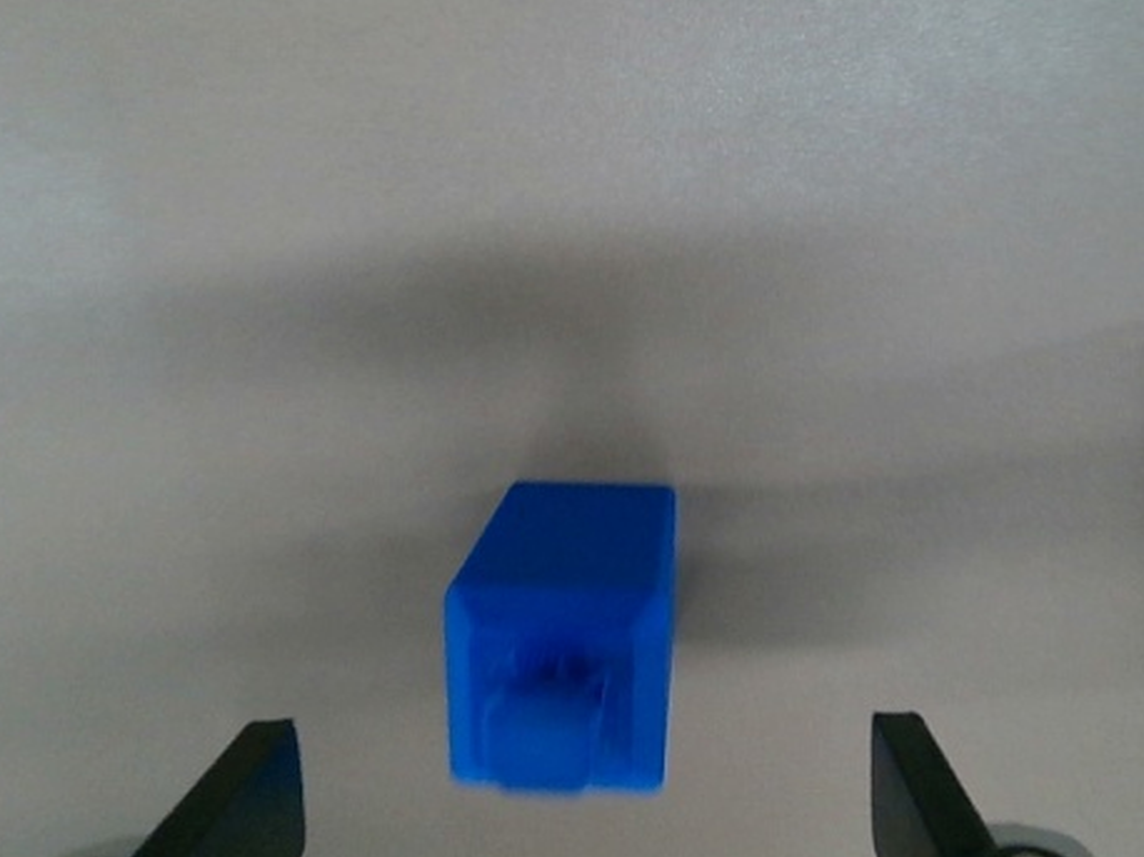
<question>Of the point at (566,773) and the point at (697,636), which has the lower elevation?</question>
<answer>the point at (697,636)</answer>
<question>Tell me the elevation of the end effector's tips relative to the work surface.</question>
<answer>10.4 centimeters</answer>
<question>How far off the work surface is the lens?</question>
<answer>24.5 centimeters</answer>
